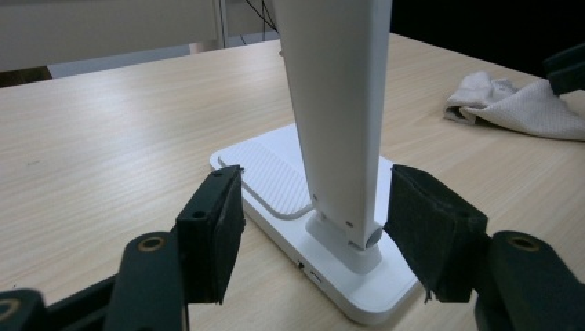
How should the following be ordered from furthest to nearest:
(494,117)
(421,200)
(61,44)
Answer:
(61,44), (494,117), (421,200)

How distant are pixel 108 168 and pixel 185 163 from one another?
0.209ft

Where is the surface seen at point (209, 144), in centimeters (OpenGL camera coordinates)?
(-7.9, 2.1, -28.6)

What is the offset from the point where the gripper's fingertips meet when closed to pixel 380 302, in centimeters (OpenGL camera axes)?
(3.5, -6.2, -3.7)

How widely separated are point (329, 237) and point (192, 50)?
2164 millimetres

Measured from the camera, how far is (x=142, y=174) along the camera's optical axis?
24.9 centimetres

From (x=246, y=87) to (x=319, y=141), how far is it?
11.55 inches

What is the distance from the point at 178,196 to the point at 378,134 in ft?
0.581

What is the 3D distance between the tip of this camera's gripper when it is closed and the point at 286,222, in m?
0.082

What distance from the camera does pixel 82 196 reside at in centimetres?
22.7

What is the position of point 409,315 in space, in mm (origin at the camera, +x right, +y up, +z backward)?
(64, -82, -163)

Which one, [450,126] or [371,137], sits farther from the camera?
[450,126]

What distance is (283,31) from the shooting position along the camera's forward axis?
0.098 metres

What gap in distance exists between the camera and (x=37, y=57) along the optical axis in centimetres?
124.6

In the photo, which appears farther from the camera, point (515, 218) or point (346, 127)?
point (515, 218)

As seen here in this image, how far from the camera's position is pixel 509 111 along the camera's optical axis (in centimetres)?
29.8

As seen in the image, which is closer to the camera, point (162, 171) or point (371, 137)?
point (371, 137)

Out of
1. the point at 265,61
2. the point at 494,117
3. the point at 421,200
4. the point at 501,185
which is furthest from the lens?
the point at 265,61

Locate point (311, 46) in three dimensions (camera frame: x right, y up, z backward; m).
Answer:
(0.006, 0.037, -0.092)

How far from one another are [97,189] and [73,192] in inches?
0.65

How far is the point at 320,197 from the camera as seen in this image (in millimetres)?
153

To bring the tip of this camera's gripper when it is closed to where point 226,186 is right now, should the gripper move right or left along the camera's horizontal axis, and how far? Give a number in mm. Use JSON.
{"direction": "left", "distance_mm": 29}

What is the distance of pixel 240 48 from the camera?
51.7 centimetres

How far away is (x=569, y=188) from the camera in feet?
0.820

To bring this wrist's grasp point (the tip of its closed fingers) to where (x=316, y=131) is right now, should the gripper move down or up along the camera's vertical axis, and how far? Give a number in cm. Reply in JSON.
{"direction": "up", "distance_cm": 2.1}

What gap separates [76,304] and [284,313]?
120 millimetres

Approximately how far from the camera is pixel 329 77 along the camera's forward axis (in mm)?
94
